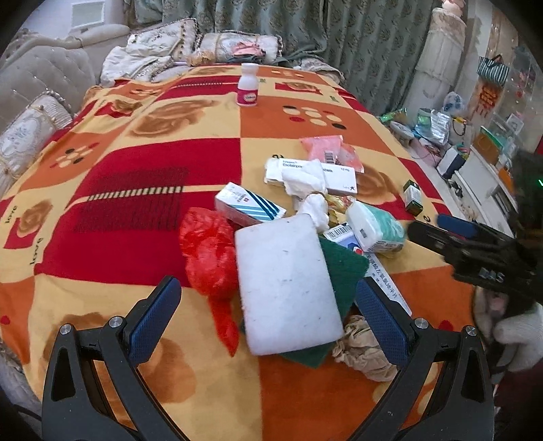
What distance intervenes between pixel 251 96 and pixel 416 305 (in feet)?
1.632

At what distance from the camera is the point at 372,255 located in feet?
0.628

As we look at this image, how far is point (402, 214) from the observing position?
0.272 metres

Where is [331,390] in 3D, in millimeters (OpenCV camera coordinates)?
(52, 142, 127)

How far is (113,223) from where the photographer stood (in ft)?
0.656

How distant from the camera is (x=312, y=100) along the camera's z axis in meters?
0.523

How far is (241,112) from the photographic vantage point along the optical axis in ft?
1.325

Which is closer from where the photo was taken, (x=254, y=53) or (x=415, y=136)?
(x=254, y=53)

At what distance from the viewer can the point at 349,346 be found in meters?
0.128

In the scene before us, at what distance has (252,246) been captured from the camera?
5.35 inches

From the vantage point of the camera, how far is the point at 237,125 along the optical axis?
0.364 m

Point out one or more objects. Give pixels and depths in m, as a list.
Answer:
- crumpled white tissue (305, 181): 0.212 m
- pink packet (328, 148): 0.297 m

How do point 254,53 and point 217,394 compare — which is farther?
point 254,53

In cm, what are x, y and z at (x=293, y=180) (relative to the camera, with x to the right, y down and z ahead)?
(2.5, -4.3, 21.8)

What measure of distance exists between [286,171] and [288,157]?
97 mm

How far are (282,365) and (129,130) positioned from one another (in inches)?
18.81

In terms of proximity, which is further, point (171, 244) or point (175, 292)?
point (171, 244)

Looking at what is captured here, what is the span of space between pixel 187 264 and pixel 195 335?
0.065 meters
